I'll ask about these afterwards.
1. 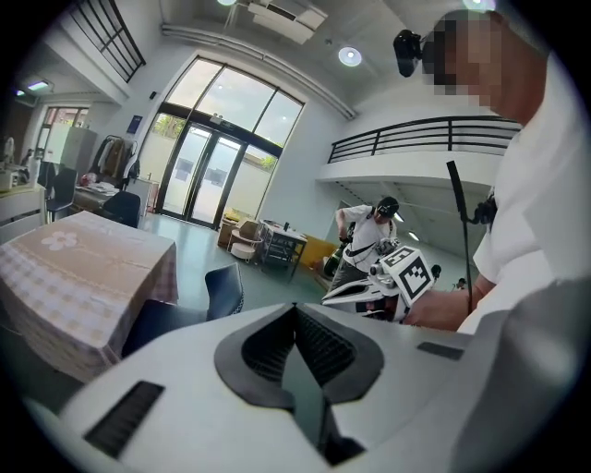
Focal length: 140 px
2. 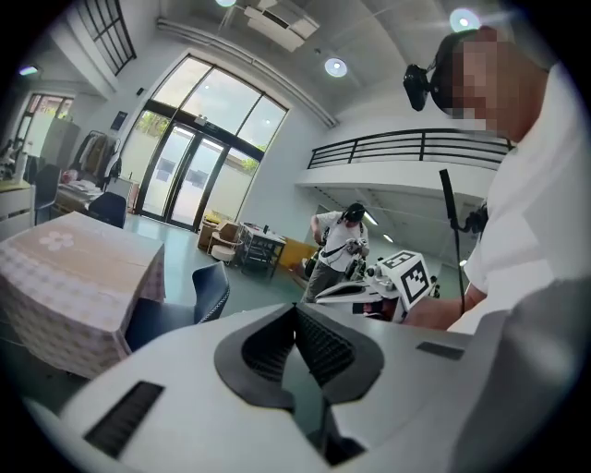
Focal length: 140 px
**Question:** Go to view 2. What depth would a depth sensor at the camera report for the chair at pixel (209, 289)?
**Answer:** 0.62m

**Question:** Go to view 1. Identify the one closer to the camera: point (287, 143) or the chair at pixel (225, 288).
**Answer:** the chair at pixel (225, 288)

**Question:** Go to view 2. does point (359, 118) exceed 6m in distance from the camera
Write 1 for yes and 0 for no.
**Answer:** 0

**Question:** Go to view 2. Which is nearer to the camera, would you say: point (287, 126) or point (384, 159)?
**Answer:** point (384, 159)

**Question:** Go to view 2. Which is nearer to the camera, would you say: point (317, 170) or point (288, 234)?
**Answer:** point (317, 170)

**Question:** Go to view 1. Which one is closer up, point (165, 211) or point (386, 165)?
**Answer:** point (386, 165)

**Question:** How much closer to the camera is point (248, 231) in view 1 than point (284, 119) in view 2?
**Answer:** 0.47m

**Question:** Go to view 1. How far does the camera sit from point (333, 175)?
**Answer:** 3.26m

